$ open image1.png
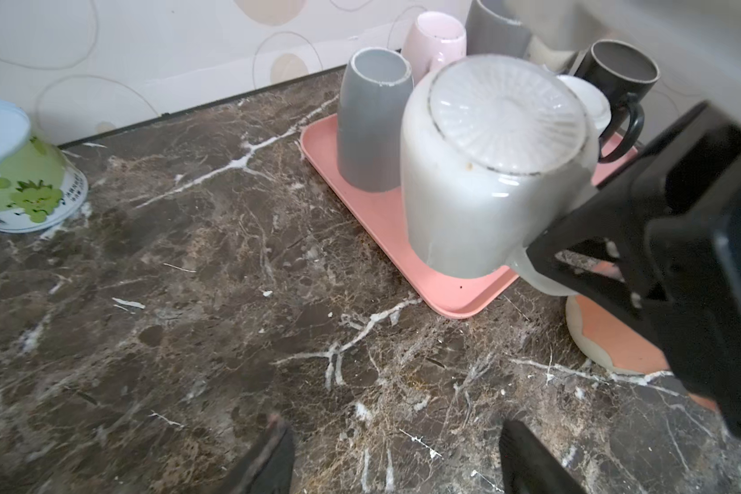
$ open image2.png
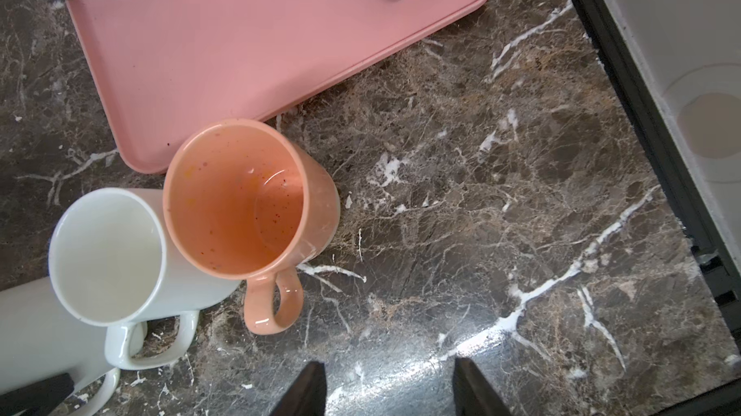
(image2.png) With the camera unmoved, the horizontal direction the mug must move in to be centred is right.
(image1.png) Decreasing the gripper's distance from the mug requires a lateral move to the right.
